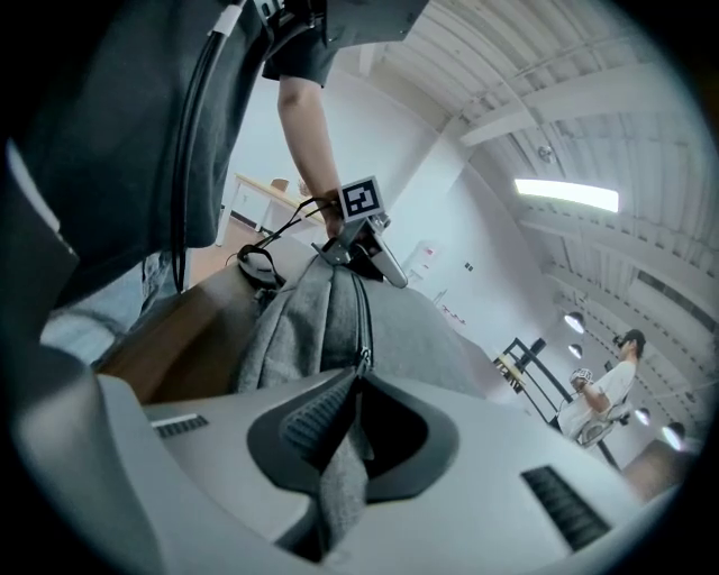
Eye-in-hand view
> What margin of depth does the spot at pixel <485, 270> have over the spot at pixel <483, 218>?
0.42 m
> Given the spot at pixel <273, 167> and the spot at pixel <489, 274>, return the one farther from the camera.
the spot at pixel <489, 274>
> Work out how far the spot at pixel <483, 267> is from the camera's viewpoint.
2.94 m
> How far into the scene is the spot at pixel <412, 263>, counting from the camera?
2.69 m
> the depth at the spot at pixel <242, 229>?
2.22 m
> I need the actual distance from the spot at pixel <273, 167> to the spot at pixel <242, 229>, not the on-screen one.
1.10 m
